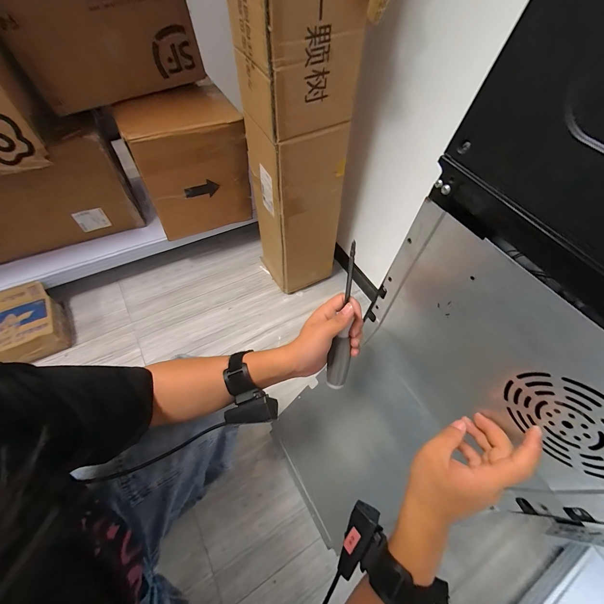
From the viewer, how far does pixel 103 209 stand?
866mm

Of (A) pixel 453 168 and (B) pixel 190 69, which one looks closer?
(A) pixel 453 168

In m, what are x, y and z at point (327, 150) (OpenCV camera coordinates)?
(0.060, -0.357, 0.652)

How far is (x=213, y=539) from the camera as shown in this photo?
650 mm

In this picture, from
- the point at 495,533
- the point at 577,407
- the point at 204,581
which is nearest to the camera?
the point at 577,407

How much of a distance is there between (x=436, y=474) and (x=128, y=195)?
1.038 m

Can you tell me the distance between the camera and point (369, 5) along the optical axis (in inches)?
18.22

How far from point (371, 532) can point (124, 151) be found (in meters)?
1.862

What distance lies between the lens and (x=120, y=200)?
0.872m

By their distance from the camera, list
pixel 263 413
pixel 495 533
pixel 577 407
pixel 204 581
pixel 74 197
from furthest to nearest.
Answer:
pixel 74 197 → pixel 495 533 → pixel 204 581 → pixel 263 413 → pixel 577 407

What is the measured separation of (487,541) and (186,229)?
3.957ft

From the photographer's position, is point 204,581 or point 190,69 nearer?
point 204,581

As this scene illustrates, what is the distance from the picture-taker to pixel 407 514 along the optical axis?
0.292m

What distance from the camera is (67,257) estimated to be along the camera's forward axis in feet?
2.850

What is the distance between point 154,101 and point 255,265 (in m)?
0.566

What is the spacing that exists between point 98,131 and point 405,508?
1006 mm

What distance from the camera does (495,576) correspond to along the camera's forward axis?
0.643 meters

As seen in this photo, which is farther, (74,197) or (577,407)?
(74,197)

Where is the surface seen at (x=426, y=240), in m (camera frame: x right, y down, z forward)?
(0.131, -0.065, 0.293)

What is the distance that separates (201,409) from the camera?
0.377m

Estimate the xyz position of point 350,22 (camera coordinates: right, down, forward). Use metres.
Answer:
(0.085, -0.484, 0.481)

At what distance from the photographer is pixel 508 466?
0.254 meters

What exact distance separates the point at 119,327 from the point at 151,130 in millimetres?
604
